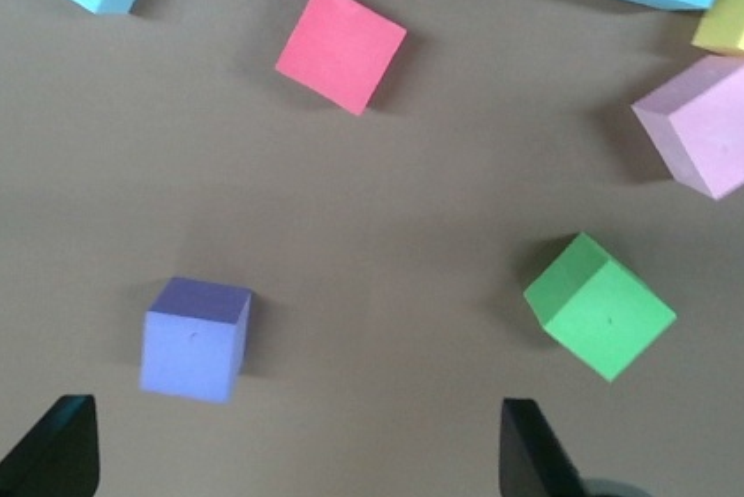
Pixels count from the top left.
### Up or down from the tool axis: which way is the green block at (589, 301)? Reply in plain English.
In the gripper frame, the vertical direction toward the green block at (589, 301) is down.

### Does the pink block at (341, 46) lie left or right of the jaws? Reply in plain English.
In the photo, the pink block at (341, 46) is found to the right of the gripper.

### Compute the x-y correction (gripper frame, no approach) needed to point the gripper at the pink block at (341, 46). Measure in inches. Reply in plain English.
In the gripper's own frame, pointing the fingers straight at the pink block at (341, 46) calls for a shift of 0.4 inches right and 4.6 inches up.

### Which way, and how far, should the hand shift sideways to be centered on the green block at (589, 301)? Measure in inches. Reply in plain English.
I need to move sideways to line up with the green block at (589, 301), and the move is 6.6 inches right.

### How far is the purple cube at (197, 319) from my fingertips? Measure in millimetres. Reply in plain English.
From the end effector fingertips to the purple cube at (197, 319) it is 302 millimetres.

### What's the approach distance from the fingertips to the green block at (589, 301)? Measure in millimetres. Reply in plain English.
The along-axis distance from the fingertips to the green block at (589, 301) works out to 269 millimetres.

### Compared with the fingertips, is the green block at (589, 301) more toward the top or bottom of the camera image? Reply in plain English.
The green block at (589, 301) is nearer the top of the camera image than the fingertips.

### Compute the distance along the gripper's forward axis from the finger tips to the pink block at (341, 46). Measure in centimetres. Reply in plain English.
The forward distance from the fingertips along the tool axis to the pink block at (341, 46) is 25.2 centimetres.

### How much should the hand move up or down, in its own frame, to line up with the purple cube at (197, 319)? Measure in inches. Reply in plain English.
The TCP, moving up or down in the gripper frame to center on the purple cube at (197, 319), needs to go 2.2 inches down.

